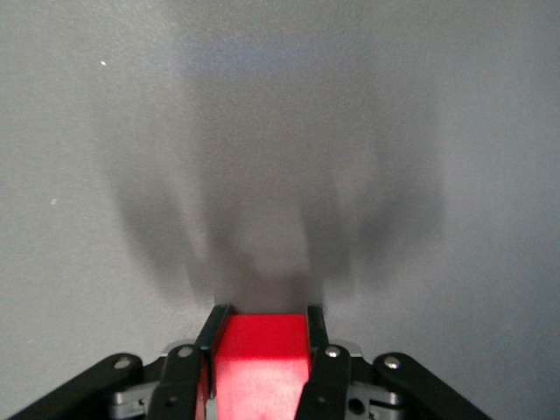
[request] Estimate depth: the red cube near 262,350. (in cm)
[reply] 12.3
[request] Does point 458,172 appear closer to the camera than point 134,386 in this picture?
[reply] Nope.
[request] What's the camera's distance to point 482,358, in cm?
[reply] 17.0
[request] Need depth of point 352,154 from the camera. (in cm)
[reply] 14.6
[request] How far into the scene is point 156,254, counting from the camera, in cm?
[reply] 14.9
[request] depth from camera for point 49,365
(in cm)
[reply] 15.7
[request] What's the depth to point 123,24, in cm?
[reply] 13.0
